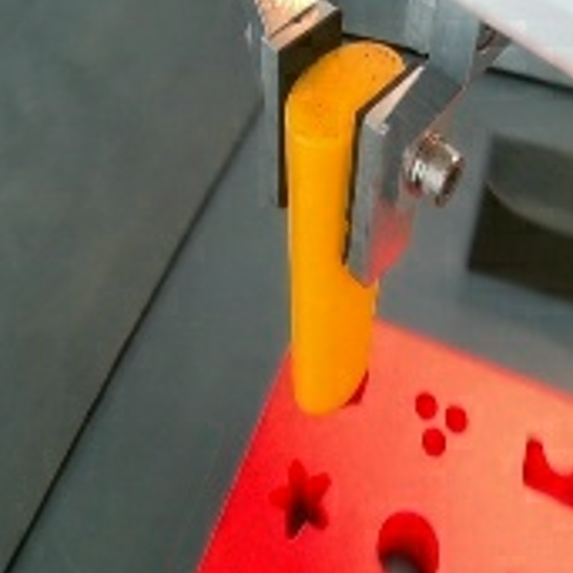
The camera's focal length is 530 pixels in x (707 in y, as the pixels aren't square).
Query: need distance pixel 5,511 to pixel 98,155
Give it in millimeters.
Result: 218
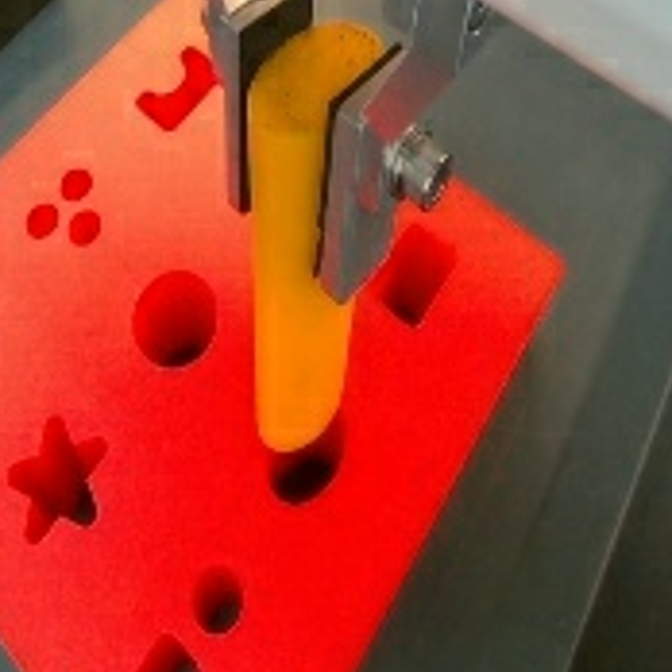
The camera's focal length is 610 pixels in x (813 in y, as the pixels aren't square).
Query: need distance pixel 581,121 to pixel 434,218
Give it in millimeters.
Result: 152
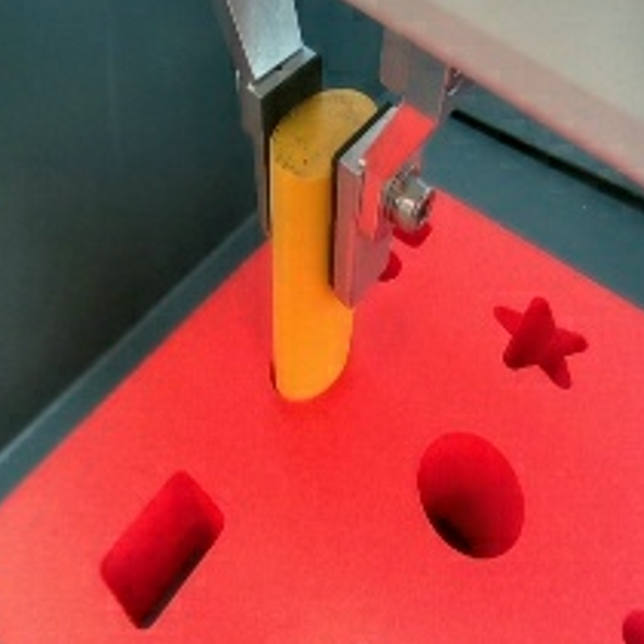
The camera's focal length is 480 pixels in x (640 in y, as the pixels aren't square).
Query: need distance pixel 53,194 to pixel 59,41
Give it in millimeters.
Result: 49
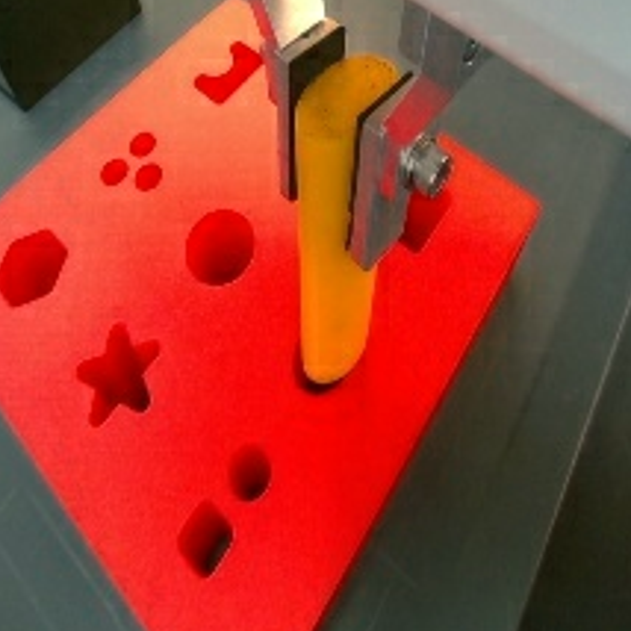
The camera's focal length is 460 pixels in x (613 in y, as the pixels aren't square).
Query: need distance pixel 546,461 to pixel 437,81
Give it in millimeters.
Result: 192
